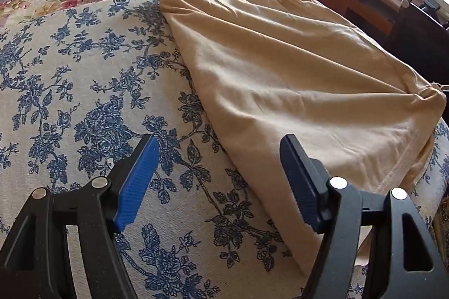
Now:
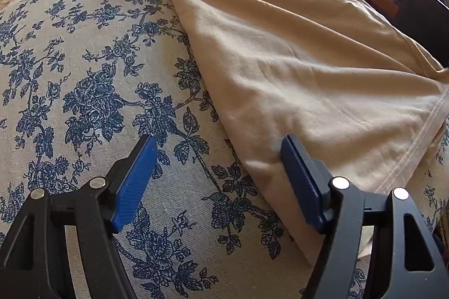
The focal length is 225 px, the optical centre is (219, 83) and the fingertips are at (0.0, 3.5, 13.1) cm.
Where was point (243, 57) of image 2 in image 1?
[239, 91]
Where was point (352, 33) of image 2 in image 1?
[342, 59]
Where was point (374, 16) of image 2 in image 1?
[364, 41]
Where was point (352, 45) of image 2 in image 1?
[342, 71]
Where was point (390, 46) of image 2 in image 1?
[378, 70]
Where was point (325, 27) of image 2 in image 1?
[316, 55]
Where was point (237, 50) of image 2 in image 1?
[234, 84]
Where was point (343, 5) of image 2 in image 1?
[333, 32]
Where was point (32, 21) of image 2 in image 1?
[37, 46]
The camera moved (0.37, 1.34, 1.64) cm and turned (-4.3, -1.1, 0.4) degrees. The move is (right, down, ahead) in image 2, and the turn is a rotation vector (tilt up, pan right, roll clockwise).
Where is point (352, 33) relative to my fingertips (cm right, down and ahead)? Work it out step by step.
Same point in image 1: (342, 59)
Lens distortion: too large to triangulate
Depth ≈ 18.5 cm
Right of the camera ≈ 12.9 cm
Down from the camera ≈ -4.8 cm
Offset = (right, down, depth) - fingertips = (12.9, -4.8, 18.5) - (0.0, 3.5, 13.1) = (12.9, -8.3, 5.4) cm
Is that point where the fingertips would close? no
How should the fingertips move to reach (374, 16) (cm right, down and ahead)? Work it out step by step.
Same point in image 1: (364, 41)
Lens distortion: too large to triangulate
Depth ≈ 18.8 cm
Right of the camera ≈ 16.3 cm
Down from the camera ≈ -7.1 cm
Offset = (right, down, depth) - fingertips = (16.3, -7.1, 18.8) - (0.0, 3.5, 13.1) = (16.3, -10.6, 5.7) cm
Is that point where the fingertips would close? no
